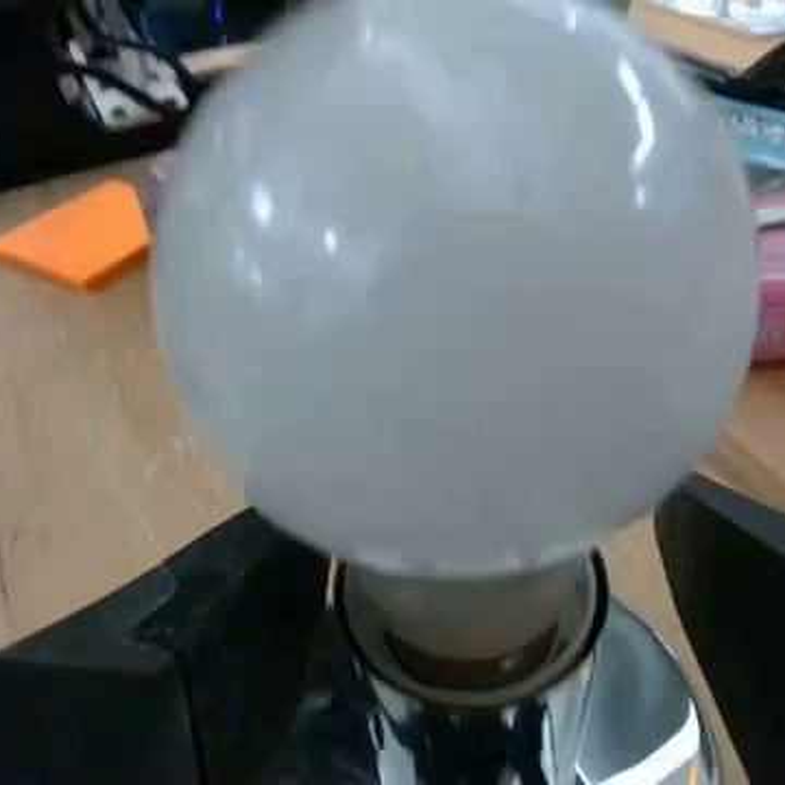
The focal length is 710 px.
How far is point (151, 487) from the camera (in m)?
0.228
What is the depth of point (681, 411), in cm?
6.1
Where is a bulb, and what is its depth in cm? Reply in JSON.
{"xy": [459, 238], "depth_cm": 5.3}
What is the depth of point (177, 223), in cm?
6.2
